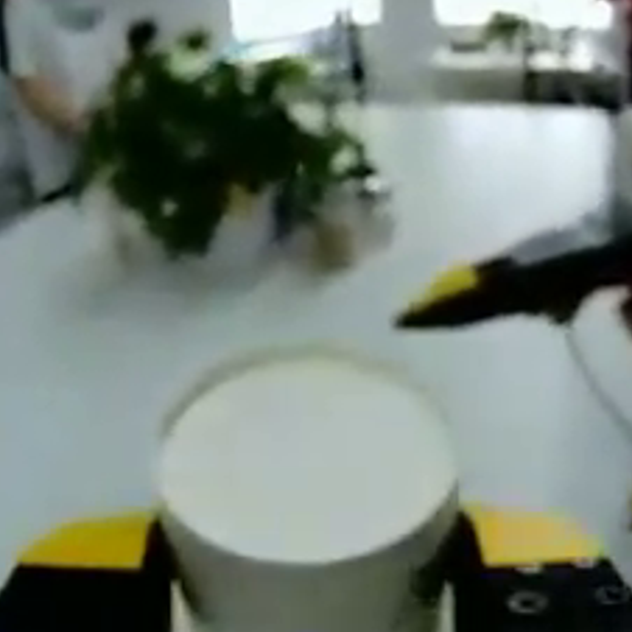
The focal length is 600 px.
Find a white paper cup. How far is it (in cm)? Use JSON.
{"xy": [306, 460], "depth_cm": 9.1}
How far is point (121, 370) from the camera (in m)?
0.627
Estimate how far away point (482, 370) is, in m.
0.558
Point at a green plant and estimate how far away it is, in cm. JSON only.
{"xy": [199, 132], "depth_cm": 68.2}
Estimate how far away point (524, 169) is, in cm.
113.8
